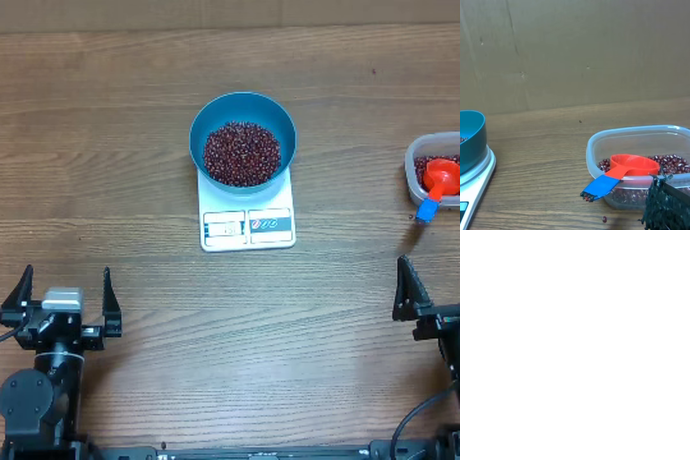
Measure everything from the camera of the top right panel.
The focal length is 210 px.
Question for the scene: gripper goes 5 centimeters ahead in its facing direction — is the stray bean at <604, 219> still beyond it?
yes

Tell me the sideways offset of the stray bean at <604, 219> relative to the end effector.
right by 7.5 centimeters

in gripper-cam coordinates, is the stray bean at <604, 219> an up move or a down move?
down

